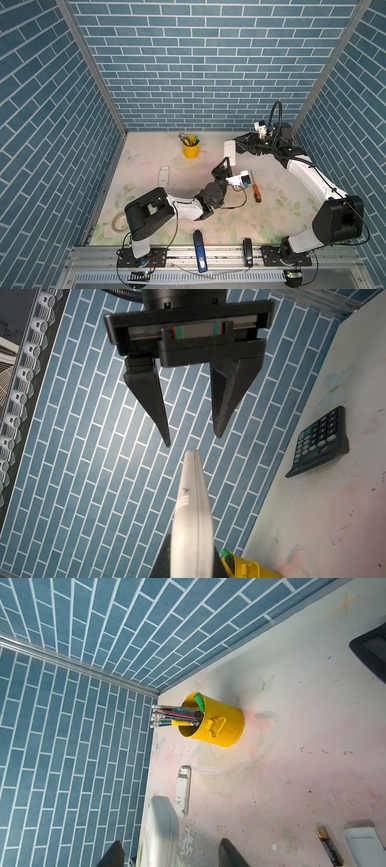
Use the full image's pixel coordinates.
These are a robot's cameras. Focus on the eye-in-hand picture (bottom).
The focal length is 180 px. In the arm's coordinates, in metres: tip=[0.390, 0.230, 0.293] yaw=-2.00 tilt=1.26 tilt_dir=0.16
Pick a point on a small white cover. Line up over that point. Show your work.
Small white cover: pixel (371, 855)
Where the gripper would land: (360, 841)
Error right in the picture ≈ 0.004 m
Error up in the picture ≈ -0.014 m
Picture right, in the arm's axes = (cos(yaw), sin(yaw)) = (cos(-2.00), sin(-2.00)) = (-0.416, -0.909)
Picture up, in the arm's axes = (-sin(yaw), cos(yaw)) = (0.909, -0.416)
Move = error right × picture right + error up × picture up = 0.004 × (-0.416, -0.909) + (-0.014) × (0.909, -0.416) = (-0.014, 0.002) m
New position = tip + move = (0.390, 0.230) + (-0.014, 0.002) = (0.376, 0.232) m
Length of the move = √((-0.014)² + 0.002²) = 0.014 m
Lined up before the move (within 0.02 m)? 0.014 < 0.02, so yes
